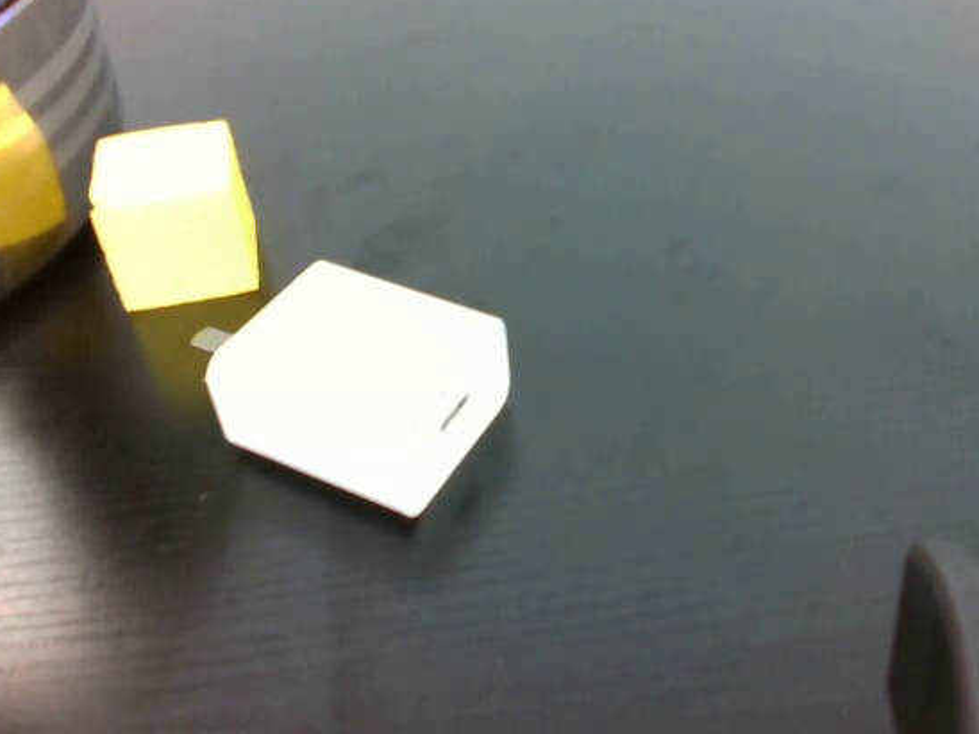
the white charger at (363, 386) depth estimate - 22.0 cm
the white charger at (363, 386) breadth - 5.6 cm
